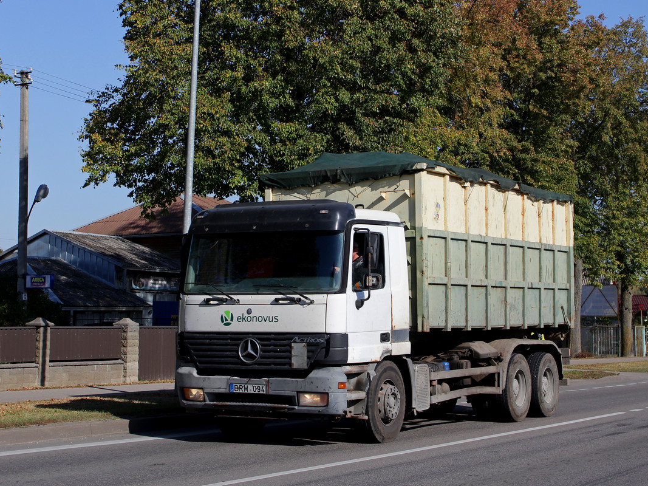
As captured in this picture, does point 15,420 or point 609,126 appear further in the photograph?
point 609,126

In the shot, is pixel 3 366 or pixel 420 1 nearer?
pixel 3 366

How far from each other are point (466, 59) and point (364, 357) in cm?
2012

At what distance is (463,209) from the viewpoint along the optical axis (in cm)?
1086

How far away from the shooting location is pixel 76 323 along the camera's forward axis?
32.5 m

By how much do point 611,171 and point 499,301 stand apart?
2601cm

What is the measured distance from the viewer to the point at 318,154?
71.0ft

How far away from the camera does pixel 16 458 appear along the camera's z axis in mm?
8378

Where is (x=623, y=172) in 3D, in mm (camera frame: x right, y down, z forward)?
(13867, -3249, 34645)

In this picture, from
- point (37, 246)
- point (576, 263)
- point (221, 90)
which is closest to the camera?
point (221, 90)

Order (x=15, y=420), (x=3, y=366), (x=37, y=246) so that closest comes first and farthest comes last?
(x=15, y=420) → (x=3, y=366) → (x=37, y=246)

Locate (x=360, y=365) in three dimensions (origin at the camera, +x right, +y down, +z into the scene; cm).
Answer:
(43, 143, 876)

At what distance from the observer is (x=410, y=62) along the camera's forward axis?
75.2 feet

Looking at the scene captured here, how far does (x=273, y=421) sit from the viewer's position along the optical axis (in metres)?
12.0

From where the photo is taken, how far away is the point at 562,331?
13829 millimetres

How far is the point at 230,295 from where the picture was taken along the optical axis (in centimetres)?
893

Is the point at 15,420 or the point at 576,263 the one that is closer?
the point at 15,420

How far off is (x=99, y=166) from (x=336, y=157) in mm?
12277

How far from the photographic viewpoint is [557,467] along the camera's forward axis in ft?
25.7

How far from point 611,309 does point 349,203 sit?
1802 inches

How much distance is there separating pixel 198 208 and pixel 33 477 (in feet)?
102

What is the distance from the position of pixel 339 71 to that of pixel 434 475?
15.9 meters

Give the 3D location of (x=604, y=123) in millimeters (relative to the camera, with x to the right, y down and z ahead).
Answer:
(12420, -5310, 33108)
